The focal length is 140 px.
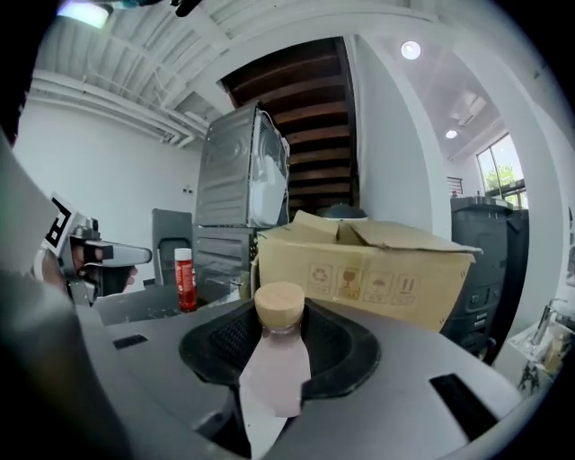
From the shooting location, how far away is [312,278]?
0.285m

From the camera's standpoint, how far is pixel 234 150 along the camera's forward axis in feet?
2.383

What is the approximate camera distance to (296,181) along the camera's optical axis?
6.585ft

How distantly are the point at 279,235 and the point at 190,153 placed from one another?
2567 millimetres

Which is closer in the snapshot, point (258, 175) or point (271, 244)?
point (271, 244)

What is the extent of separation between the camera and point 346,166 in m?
1.683

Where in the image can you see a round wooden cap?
[279, 305]

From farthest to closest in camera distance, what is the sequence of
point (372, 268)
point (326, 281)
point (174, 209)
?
point (174, 209)
point (326, 281)
point (372, 268)

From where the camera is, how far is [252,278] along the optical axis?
2.200 ft

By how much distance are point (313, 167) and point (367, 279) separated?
6.214ft

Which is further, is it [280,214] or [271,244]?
[280,214]

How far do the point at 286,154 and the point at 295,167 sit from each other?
0.842 meters

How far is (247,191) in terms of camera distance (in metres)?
0.694

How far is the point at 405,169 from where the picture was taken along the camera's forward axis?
516mm

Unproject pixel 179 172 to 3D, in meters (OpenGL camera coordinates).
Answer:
(-1.737, 0.910, -1.753)

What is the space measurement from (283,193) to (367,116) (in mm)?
1239

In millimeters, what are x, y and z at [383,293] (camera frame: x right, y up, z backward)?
(189, -126, -220)

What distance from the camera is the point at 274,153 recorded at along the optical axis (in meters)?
0.892
